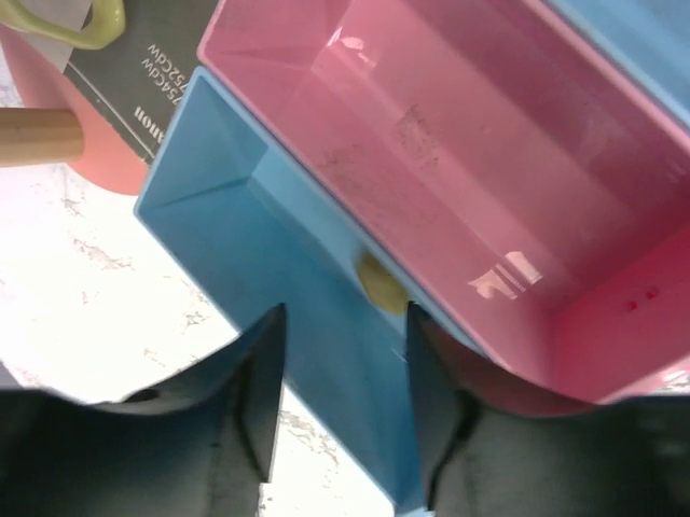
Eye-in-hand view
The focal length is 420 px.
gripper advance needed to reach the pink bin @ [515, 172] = 59 mm
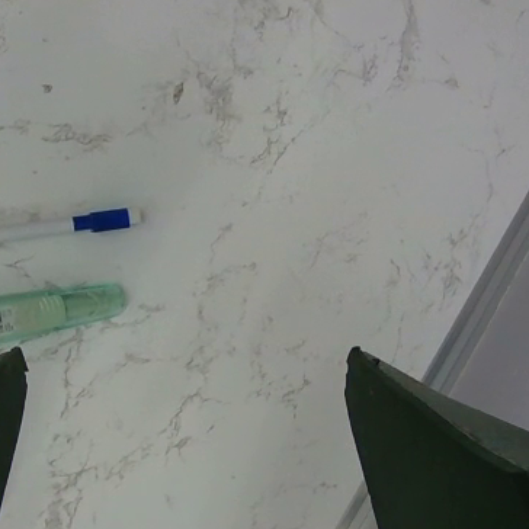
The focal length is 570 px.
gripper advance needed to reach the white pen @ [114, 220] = 171 mm
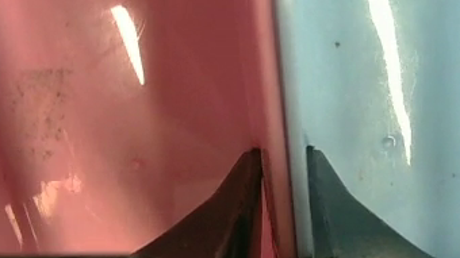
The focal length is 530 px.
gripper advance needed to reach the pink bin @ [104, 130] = 17 mm
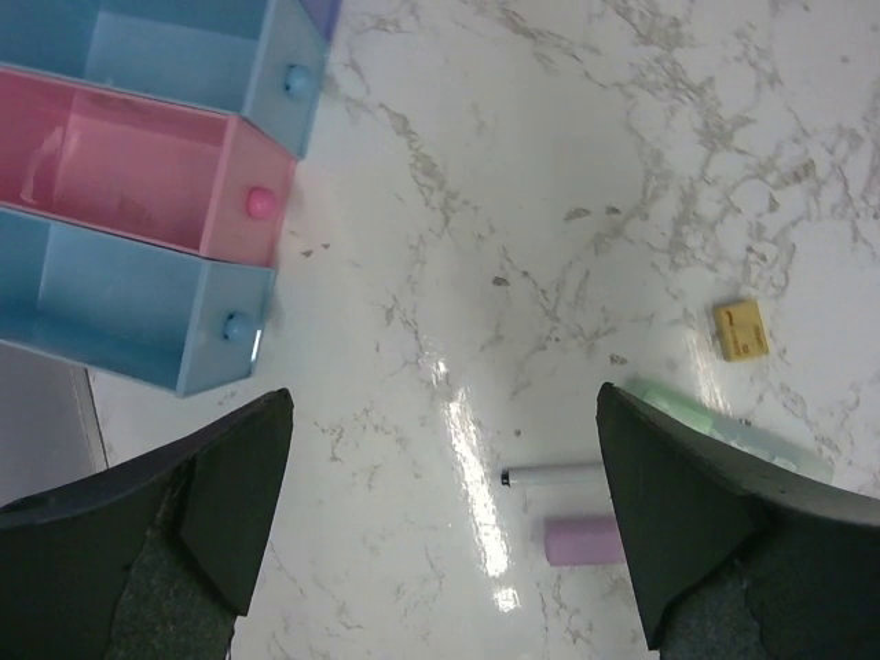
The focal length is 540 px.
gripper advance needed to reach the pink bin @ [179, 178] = 224 mm
